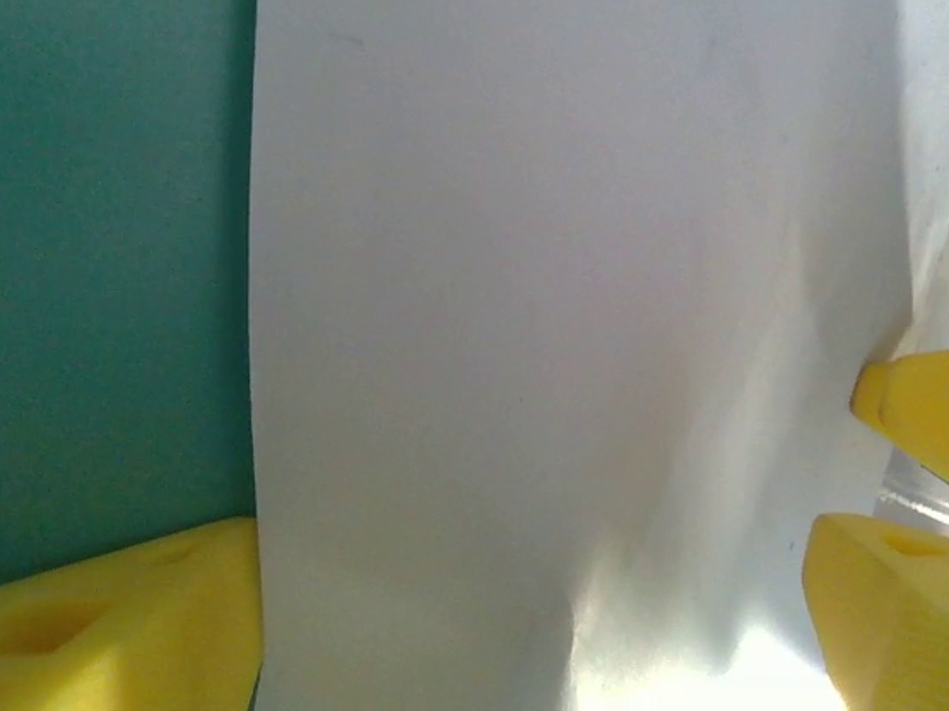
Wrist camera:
(1) In image pixel coordinates, with x growing rightward, does the white file near (578, 267) have a larger x value than the teal folder near (117, 233)?
Solution: Yes.
(2) In the image, which direction should the teal folder near (117, 233) be nudged to increase its distance from the white file near (578, 267), right or left?
Solution: Left.
